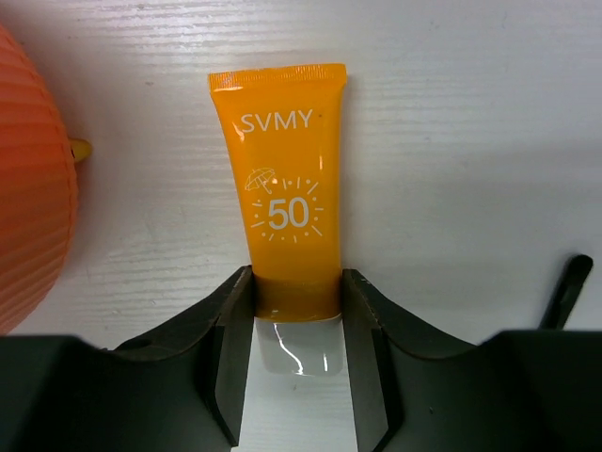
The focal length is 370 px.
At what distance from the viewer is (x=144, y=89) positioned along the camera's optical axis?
0.138 m

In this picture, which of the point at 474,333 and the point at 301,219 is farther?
the point at 474,333

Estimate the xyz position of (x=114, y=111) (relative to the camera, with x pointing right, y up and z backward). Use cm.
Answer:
(-7.0, 4.3, -14.1)

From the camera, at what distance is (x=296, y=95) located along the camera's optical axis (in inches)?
4.70

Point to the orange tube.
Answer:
[282, 188]

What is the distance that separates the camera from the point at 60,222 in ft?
0.405

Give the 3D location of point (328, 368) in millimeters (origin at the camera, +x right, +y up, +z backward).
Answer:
(13, -60, -154)

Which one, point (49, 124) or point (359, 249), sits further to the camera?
point (359, 249)

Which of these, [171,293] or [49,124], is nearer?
[49,124]

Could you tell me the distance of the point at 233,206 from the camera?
0.148m

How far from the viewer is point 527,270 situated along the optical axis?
148 millimetres

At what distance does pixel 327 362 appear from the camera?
0.497 ft

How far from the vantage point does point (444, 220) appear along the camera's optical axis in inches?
5.69

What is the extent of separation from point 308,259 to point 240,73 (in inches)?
2.60

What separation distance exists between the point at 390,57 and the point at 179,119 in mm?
81

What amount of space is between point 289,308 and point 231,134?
0.212ft

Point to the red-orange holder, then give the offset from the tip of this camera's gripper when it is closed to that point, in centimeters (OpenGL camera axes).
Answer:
[28, 179], offset (-7.7, 3.4, 4.4)

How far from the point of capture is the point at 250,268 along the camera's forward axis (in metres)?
0.142

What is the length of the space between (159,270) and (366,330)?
10.3 cm
